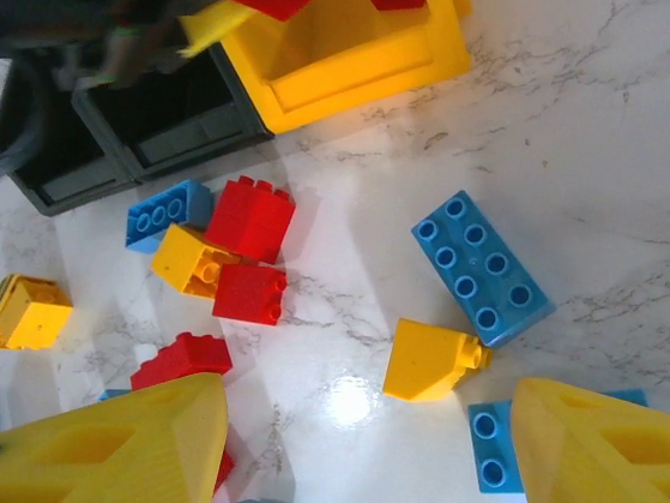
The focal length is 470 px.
Q: need to line the fingers up with the red cube-shaped brick seen at (253, 214), which way, left or right?
(A) right
(B) left
A: (B)
Q: For alignment with the long blue brick seen at (482, 274), would you move the gripper left or right?
(A) left
(B) right
A: (B)
